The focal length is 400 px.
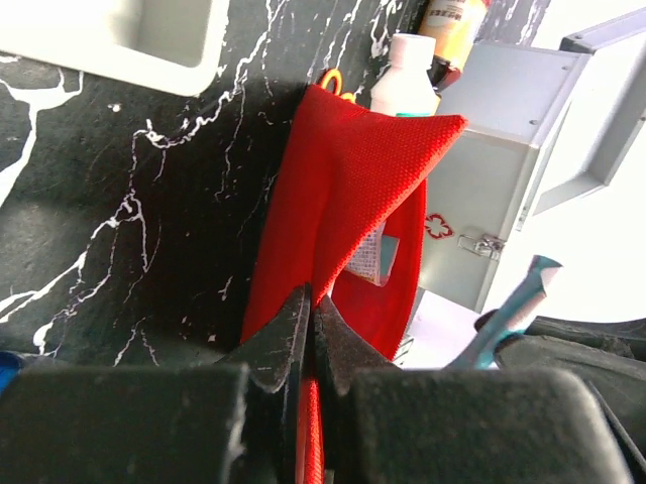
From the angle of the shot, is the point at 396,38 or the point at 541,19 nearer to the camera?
the point at 396,38

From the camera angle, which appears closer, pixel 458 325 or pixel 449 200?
pixel 449 200

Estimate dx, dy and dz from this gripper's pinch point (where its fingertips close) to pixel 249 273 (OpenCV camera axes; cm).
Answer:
(-4.0, 0.0, 10.5)

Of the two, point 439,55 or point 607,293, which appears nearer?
point 439,55

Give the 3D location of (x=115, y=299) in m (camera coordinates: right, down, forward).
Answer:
(-0.089, 0.025, 0.175)

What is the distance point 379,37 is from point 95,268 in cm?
23.2

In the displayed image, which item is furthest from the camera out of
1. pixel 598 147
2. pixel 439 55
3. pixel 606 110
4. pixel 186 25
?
pixel 598 147

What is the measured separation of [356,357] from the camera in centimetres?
8.2

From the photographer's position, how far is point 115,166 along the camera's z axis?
0.496 feet

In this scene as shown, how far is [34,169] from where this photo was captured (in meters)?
0.128

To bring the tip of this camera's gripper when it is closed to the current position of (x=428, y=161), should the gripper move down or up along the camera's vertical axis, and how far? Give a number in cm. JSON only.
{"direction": "up", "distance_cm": 4.5}

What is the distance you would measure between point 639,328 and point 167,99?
0.766 ft

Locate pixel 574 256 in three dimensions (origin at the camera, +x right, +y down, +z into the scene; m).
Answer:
(0.464, 0.021, 0.700)

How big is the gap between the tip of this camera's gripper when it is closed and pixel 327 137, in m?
0.061

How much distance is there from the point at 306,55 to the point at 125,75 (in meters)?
0.134

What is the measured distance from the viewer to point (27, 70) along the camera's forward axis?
11.6 centimetres

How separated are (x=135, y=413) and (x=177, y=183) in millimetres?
160

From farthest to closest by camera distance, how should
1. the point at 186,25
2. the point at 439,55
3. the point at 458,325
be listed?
the point at 458,325
the point at 439,55
the point at 186,25

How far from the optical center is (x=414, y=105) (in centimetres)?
26.7

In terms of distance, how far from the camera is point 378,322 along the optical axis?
0.725 feet

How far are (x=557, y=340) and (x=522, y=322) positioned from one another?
0.021 m

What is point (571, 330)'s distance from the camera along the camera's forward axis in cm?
16.6

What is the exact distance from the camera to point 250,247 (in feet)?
0.798

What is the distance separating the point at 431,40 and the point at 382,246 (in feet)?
0.492

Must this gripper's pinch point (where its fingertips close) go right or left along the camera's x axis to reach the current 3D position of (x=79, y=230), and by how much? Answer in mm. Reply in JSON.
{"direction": "left", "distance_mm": 88}

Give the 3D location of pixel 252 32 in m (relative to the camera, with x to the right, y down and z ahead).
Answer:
(-0.029, -0.097, 0.180)

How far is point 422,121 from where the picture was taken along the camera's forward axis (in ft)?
0.422
